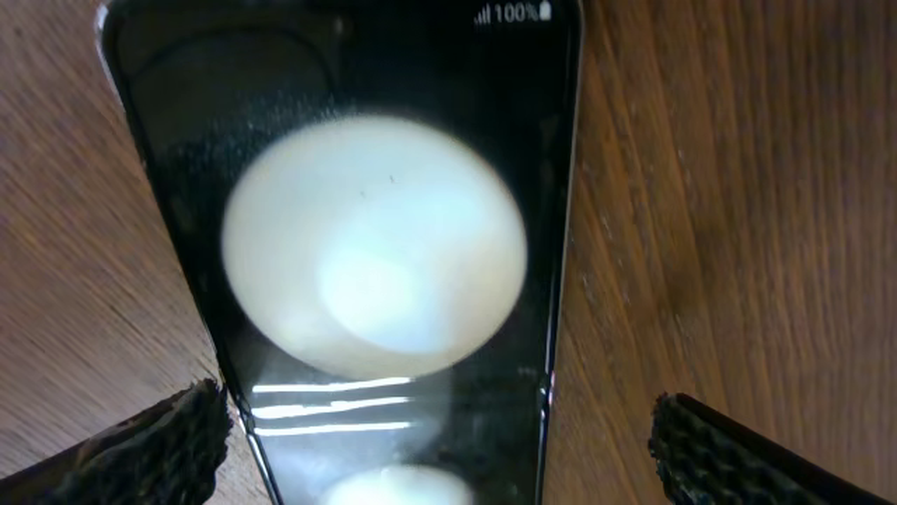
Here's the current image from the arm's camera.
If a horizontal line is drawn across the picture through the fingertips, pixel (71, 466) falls below it.
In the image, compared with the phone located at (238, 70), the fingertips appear lower.
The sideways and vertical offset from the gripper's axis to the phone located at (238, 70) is 1 in left and 3 in up.
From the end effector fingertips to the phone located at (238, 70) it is 3 in.
